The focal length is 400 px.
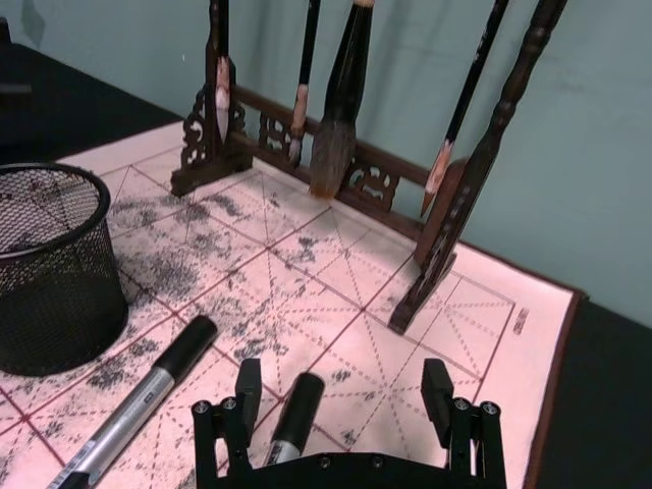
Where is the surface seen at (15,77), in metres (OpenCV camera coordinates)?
(-0.437, -0.237, 0.566)

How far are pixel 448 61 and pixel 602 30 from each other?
112mm

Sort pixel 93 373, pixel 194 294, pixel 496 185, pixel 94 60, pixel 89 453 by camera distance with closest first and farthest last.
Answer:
1. pixel 89 453
2. pixel 93 373
3. pixel 194 294
4. pixel 496 185
5. pixel 94 60

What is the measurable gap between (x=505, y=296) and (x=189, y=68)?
0.46 metres

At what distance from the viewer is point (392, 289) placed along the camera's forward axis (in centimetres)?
33.9

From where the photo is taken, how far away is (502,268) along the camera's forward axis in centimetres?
38.3

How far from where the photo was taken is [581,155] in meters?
0.33

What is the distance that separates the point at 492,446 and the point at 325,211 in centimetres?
31.4

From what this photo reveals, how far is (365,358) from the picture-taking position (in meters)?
0.28

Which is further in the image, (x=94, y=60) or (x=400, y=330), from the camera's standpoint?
(x=94, y=60)

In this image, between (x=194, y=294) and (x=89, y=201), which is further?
(x=194, y=294)

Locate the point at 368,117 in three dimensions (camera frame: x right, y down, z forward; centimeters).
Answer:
(4.7, -13.2, 41.7)

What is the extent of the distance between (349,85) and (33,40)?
67.8cm

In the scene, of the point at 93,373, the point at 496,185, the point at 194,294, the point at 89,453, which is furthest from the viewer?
the point at 496,185

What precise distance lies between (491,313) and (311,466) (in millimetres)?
273

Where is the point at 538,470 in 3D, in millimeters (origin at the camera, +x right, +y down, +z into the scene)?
(127, 133, 234)

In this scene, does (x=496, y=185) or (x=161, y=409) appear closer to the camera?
(x=161, y=409)

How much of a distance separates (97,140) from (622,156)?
522 mm

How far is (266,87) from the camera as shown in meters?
0.47

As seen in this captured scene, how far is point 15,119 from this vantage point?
470mm

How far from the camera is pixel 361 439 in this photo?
0.24 meters

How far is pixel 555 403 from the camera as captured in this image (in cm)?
27.2

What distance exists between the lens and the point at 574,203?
0.35 meters
